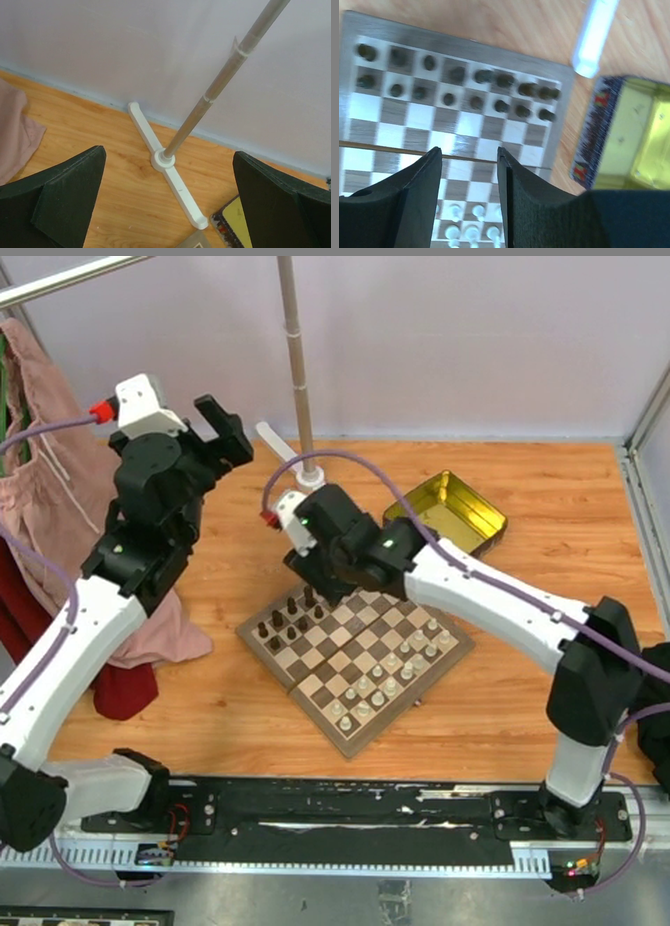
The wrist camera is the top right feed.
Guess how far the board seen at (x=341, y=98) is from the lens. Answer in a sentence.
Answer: It's about 247 mm away.
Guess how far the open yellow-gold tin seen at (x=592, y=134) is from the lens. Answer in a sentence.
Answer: It's about 316 mm away.
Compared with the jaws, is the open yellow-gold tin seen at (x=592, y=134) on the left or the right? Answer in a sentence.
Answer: It's right for the open yellow-gold tin seen at (x=592, y=134).
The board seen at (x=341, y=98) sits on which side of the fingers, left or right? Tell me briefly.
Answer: Left, as far as I can tell.
